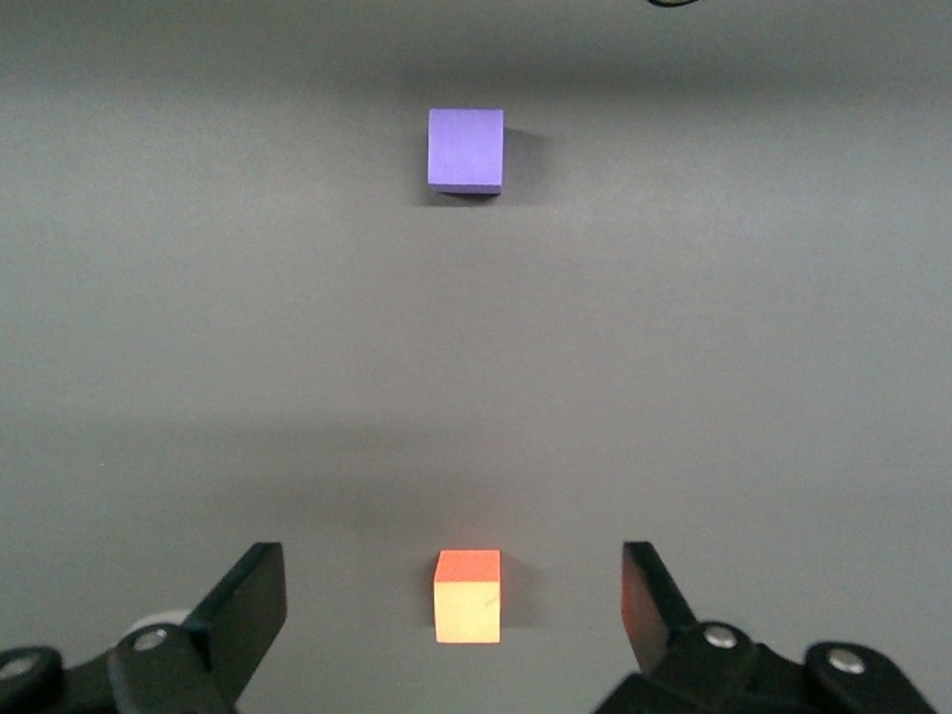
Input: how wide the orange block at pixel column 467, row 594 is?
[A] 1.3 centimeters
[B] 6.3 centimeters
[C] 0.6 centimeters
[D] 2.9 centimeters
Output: [B] 6.3 centimeters
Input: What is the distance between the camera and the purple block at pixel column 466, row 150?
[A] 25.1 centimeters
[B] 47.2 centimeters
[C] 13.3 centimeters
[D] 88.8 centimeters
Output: [B] 47.2 centimeters
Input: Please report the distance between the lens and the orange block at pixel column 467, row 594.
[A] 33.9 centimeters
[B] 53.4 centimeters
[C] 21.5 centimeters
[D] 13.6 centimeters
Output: [B] 53.4 centimeters
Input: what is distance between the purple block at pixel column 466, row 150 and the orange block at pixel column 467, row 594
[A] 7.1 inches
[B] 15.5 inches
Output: [B] 15.5 inches
